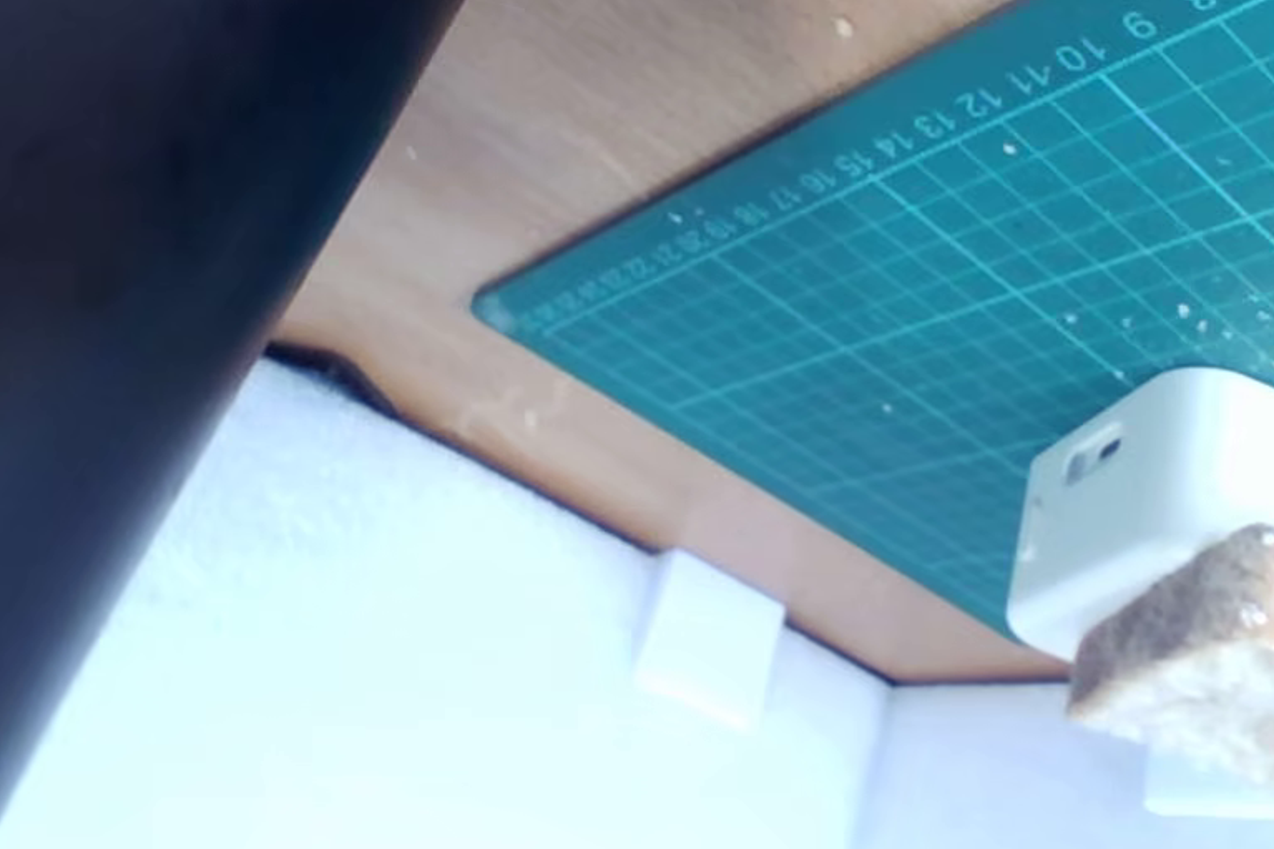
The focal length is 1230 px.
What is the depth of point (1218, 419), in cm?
34.7
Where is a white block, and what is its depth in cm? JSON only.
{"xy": [715, 622], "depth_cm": 62.0}
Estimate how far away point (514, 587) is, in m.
0.569
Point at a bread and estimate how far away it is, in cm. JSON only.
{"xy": [1238, 672], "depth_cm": 31.6}
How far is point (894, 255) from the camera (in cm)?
35.5
